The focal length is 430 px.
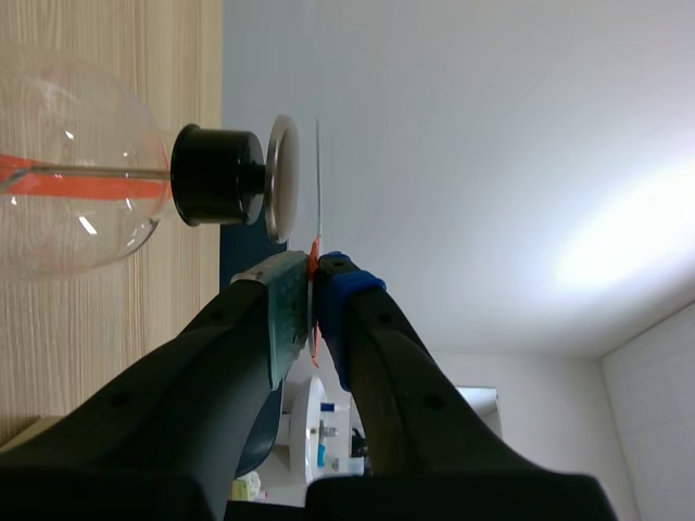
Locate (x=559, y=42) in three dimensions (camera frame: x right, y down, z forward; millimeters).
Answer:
(470, -492, 957)

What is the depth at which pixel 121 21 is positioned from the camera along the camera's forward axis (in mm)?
310

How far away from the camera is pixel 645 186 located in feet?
4.441

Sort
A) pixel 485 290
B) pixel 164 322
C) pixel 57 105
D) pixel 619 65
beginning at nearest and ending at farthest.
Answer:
1. pixel 57 105
2. pixel 164 322
3. pixel 619 65
4. pixel 485 290

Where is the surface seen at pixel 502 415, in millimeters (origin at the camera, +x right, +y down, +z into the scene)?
(893, 948, 2542)

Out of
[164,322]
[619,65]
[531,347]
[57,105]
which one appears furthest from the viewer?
[531,347]

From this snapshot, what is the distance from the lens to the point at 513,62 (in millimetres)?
1003

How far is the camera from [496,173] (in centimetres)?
133.1

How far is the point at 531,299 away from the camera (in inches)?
81.39

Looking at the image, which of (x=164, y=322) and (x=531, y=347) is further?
(x=531, y=347)

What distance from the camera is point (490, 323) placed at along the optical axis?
2.325 metres

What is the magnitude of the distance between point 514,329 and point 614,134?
1414 millimetres

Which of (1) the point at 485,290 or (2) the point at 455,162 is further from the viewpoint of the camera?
(1) the point at 485,290

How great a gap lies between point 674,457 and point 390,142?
85.46 inches

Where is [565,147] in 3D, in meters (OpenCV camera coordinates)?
(0.616, -0.324, 1.228)

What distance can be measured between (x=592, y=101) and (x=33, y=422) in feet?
4.182

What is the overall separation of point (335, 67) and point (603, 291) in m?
1.660

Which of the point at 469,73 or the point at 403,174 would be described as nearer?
the point at 469,73

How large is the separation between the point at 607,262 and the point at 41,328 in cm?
195.6

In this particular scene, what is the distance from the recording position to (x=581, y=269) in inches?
71.65

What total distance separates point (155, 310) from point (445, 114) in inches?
38.35

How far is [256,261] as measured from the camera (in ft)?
2.051

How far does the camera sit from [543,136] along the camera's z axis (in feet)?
3.931
